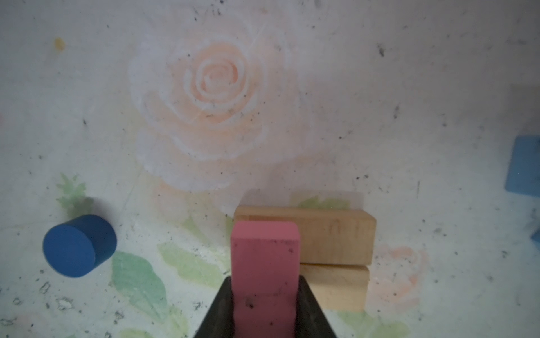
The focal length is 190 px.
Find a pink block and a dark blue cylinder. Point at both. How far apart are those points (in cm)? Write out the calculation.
Pink block: pixel (265, 243), depth ≈ 7.6 cm
Dark blue cylinder: pixel (79, 243), depth ≈ 10.4 cm
Difference in the image plane ≈ 10.2 cm
Depth difference = 10.4 - 7.6 = 2.8 cm
Total distance = √(difference in the image plane² + depth difference²) = √(10.2² + 2.8²) = 10.6 cm
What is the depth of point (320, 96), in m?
0.103
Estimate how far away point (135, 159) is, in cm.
11.1
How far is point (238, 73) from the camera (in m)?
0.102
